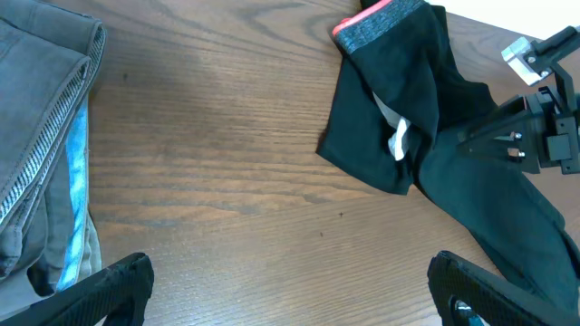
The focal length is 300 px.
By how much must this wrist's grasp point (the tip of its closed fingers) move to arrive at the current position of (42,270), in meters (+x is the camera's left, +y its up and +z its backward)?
(0.168, -0.039, -0.102)

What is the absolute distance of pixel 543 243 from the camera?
482 mm

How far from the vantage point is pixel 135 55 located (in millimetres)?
302

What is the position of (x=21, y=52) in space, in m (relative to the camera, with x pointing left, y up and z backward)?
(0.180, 0.074, -0.194)

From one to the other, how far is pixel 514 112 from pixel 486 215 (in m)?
0.207

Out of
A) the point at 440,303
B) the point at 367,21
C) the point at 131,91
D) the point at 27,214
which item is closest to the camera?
the point at 440,303

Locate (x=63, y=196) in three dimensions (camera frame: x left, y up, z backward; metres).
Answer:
(0.173, -0.025, -0.220)

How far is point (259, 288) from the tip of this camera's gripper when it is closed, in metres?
0.229

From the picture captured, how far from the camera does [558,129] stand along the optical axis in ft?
0.901

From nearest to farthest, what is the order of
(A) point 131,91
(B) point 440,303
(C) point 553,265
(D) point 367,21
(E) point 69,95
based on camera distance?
(B) point 440,303
(E) point 69,95
(A) point 131,91
(D) point 367,21
(C) point 553,265

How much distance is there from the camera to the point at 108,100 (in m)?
0.280

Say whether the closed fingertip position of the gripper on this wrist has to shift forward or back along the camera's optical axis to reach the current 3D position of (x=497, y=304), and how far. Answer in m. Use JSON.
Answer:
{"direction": "back", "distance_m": 0.029}

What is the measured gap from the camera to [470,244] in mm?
461

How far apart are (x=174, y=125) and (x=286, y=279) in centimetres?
20.1

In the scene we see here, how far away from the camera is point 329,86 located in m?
0.410

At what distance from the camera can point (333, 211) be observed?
36.3 cm

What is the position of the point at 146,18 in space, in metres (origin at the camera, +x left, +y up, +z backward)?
(0.159, 0.157, -0.317)

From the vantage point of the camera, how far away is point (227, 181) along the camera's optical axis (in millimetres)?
313

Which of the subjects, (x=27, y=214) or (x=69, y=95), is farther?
(x=69, y=95)

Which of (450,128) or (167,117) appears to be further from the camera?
(450,128)

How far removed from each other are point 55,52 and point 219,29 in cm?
18.9

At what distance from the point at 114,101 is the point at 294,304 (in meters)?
0.274

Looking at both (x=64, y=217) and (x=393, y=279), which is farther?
(x=393, y=279)

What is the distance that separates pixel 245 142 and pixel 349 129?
0.152 metres

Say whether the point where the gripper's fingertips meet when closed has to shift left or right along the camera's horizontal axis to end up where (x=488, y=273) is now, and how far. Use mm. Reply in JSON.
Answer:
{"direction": "right", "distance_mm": 51}

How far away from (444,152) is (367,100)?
14.7 cm

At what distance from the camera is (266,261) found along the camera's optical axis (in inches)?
12.24
